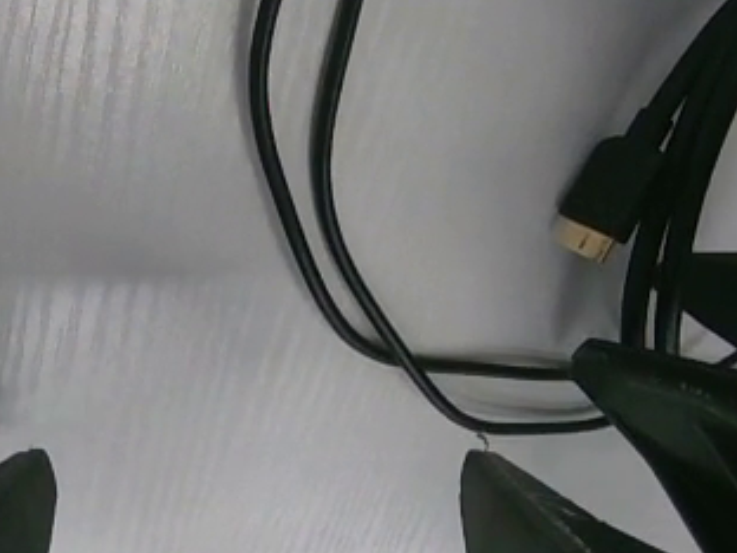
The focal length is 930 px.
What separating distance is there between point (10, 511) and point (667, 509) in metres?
0.222

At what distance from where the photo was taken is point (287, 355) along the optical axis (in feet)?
0.593

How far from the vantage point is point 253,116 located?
0.510 ft

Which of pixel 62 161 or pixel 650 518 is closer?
pixel 62 161

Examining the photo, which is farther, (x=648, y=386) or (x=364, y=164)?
(x=648, y=386)

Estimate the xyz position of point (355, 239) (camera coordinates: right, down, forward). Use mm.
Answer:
(-3, -7, 180)

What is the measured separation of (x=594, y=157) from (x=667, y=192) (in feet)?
0.058

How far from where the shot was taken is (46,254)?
0.145 m

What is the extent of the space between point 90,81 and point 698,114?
0.418ft

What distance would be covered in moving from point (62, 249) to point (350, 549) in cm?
10.6

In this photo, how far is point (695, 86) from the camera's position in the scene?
0.672 ft

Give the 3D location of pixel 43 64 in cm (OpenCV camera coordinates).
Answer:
(-4.8, -3.1, 13.4)

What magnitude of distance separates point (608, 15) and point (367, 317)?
3.02 inches

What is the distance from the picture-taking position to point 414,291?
0.636 ft

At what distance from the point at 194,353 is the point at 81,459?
0.028 metres

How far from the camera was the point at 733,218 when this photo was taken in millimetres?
247

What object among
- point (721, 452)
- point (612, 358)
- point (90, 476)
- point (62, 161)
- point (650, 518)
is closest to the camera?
point (62, 161)

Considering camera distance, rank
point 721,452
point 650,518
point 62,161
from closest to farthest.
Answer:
point 62,161, point 721,452, point 650,518

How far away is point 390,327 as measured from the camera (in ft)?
0.621

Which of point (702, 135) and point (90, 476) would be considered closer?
point (90, 476)

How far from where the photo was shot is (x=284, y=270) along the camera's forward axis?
0.566 ft

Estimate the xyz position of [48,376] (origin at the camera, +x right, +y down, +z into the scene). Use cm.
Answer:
(-5.5, 1.7, 15.3)

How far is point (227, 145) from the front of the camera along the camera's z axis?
0.514ft
